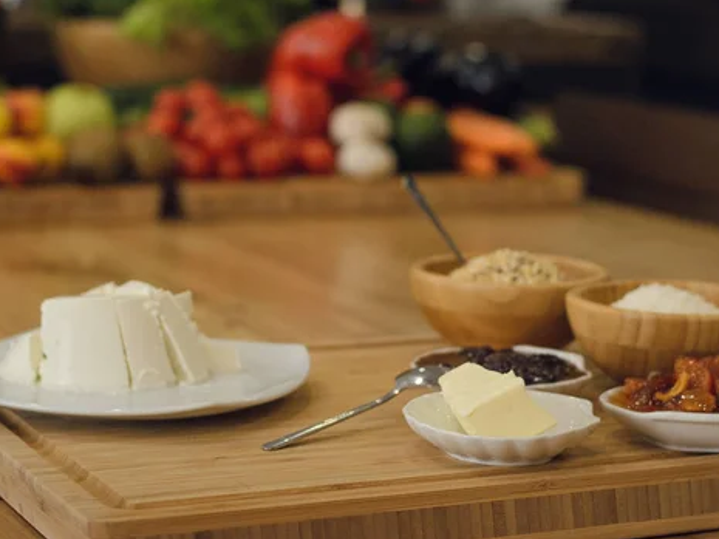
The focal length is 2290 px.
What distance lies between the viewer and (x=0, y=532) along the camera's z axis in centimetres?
155

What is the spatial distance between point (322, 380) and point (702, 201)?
2.38m

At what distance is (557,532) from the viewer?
5.06ft

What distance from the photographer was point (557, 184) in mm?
4183

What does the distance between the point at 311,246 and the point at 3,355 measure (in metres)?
1.51

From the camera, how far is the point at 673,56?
10.2 metres

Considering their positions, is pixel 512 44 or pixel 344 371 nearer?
pixel 344 371

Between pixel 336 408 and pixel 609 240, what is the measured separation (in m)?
1.76

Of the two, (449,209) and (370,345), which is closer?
(370,345)

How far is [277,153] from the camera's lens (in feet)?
13.1

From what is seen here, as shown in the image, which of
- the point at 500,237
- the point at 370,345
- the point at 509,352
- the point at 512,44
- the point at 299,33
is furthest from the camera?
the point at 512,44

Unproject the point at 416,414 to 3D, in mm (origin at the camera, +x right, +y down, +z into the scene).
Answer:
(41, 104, 1642)

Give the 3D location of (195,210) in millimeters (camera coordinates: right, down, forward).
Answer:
(-276, -99, 3864)

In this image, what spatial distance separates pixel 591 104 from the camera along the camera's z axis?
4949 millimetres

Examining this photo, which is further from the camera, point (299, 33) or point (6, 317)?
point (299, 33)

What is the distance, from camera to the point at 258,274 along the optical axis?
10.0 ft

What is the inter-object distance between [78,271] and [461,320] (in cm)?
112

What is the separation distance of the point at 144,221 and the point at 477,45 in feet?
10.1

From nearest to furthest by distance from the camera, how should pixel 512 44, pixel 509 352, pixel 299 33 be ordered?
1. pixel 509 352
2. pixel 299 33
3. pixel 512 44

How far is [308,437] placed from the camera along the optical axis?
5.58 feet

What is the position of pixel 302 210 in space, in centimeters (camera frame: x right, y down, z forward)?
(-10, -10, 396)

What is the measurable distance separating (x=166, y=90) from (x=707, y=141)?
1.02 m

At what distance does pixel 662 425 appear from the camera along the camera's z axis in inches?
64.4
